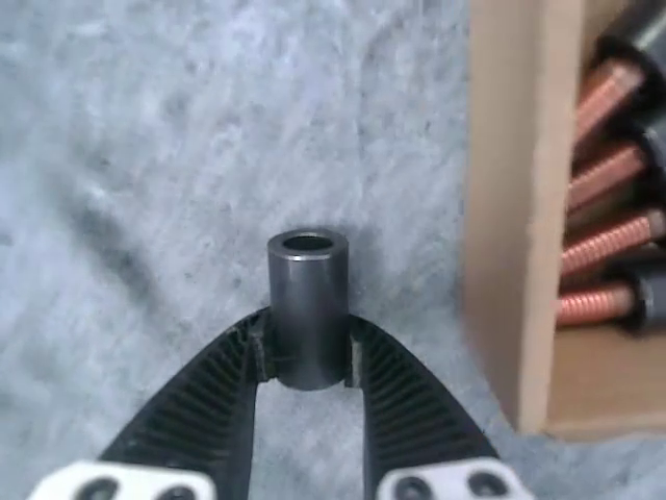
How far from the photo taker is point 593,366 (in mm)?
124

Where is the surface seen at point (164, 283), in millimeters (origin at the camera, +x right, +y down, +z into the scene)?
(-49, 11, 142)

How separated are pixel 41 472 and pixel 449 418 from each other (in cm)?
14.6

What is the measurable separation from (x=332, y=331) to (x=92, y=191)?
78 mm

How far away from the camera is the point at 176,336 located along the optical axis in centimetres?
14.7

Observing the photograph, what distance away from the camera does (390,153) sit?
13.2 cm

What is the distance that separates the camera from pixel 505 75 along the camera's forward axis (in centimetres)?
10.1

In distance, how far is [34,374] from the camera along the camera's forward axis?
5.79 inches

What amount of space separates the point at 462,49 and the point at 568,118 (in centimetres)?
4.8

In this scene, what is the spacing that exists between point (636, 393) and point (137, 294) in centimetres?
13.7

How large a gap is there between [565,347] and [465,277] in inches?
1.29

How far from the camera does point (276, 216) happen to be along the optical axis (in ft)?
0.449

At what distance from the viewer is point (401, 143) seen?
13.1 centimetres

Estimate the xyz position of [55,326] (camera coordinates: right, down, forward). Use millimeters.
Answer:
(-83, 24, 143)

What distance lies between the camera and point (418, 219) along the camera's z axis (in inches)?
5.39

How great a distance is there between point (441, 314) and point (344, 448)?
0.056m

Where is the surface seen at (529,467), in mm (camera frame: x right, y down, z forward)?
(67, 74, 159)

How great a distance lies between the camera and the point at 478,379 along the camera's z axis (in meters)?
0.153

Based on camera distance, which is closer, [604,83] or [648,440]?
[604,83]

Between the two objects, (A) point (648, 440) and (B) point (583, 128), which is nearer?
(B) point (583, 128)
